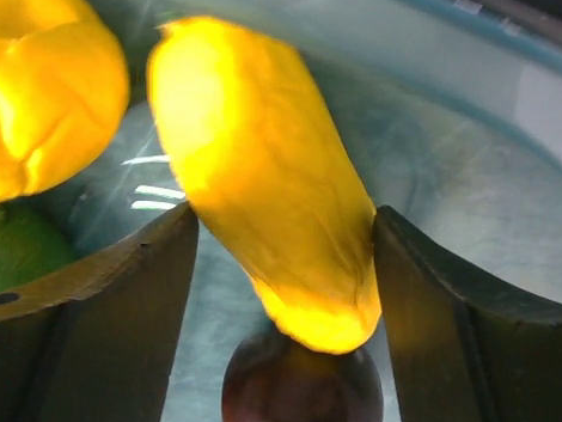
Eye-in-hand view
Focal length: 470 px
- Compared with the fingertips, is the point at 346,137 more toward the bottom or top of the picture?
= top
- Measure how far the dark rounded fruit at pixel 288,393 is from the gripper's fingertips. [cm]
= 5.5
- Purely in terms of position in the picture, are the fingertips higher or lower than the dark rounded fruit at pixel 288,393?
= higher
